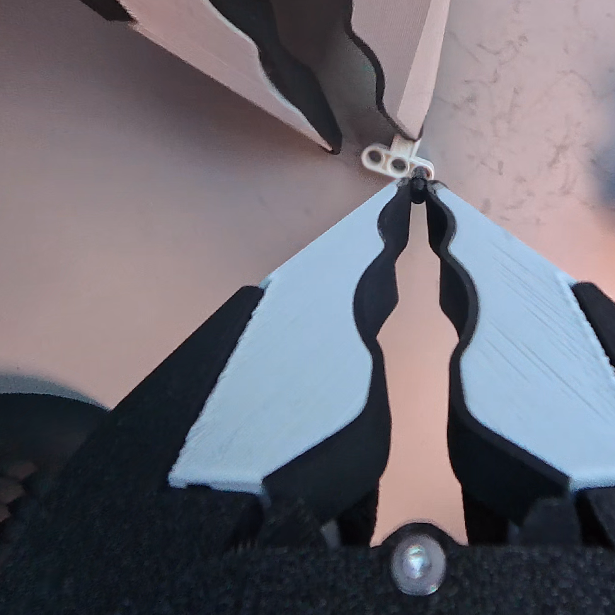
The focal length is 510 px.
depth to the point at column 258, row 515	3 in
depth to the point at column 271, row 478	3 in
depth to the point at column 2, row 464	9 in
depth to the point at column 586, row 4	5 in
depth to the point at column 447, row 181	6 in
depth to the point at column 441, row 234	5 in
